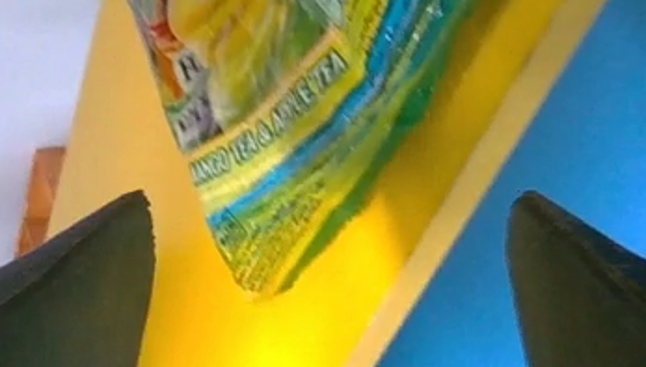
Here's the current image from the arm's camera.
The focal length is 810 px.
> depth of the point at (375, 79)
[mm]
153 millimetres
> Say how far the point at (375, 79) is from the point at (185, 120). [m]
0.073 metres
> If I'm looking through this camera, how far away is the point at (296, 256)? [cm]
20.0 centimetres
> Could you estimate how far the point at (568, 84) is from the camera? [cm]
30.5 centimetres
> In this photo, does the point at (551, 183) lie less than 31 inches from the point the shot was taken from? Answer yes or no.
yes
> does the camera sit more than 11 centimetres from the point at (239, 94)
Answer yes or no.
yes
